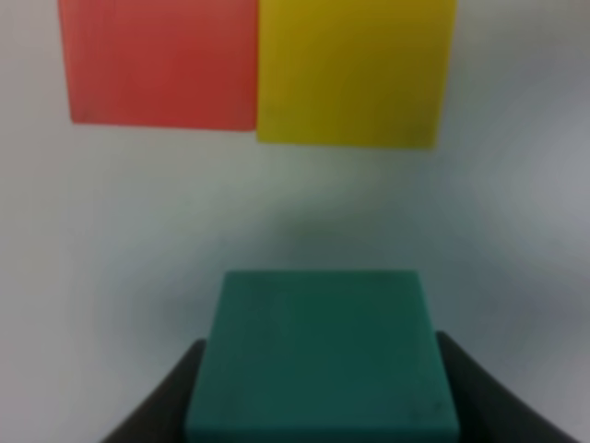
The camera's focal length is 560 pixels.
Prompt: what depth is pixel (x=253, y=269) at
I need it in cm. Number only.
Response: 18.5

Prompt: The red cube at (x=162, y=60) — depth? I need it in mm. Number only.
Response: 123

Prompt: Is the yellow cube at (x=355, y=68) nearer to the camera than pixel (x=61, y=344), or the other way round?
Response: yellow cube at (x=355, y=68)

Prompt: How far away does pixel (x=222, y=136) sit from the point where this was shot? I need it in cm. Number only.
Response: 16.6

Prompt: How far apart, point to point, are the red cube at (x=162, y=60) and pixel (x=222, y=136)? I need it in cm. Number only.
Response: 4.5

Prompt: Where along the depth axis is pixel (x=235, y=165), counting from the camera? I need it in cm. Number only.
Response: 17.0

